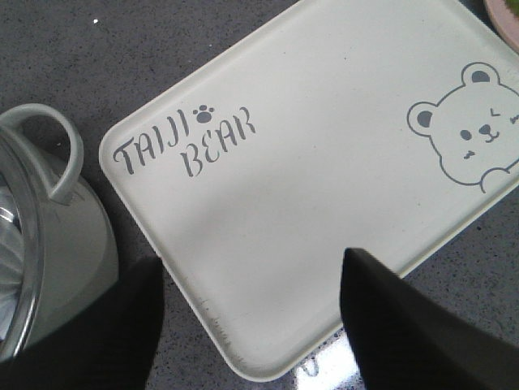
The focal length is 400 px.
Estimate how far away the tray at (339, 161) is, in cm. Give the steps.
Physical size ≈ 27.0 cm
Edges: (254, 33), (411, 268)
Apparent size = sqrt((411 - 254)^2 + (268 - 33)^2) = 283 px
Depth = focal length * physical size / apparent size = 400 * 27.0 / 283 = 38.2 cm
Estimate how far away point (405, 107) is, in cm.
38.3
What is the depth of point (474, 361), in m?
0.065
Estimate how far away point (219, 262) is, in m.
0.353
